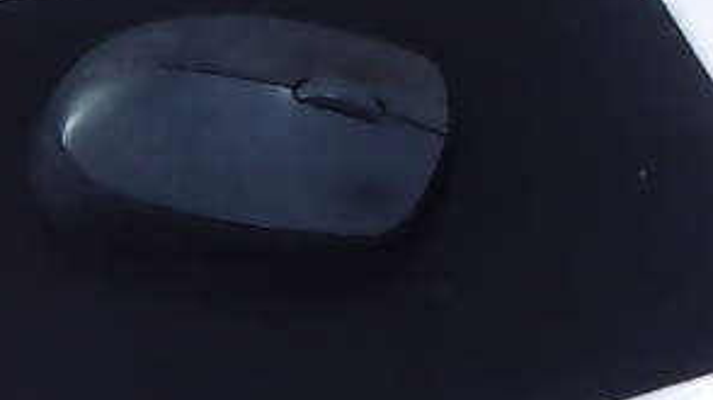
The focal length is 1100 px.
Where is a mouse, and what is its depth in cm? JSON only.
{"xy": [219, 127], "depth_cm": 23.8}
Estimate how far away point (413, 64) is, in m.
0.259
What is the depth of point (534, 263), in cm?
23.8
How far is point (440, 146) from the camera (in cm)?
24.2
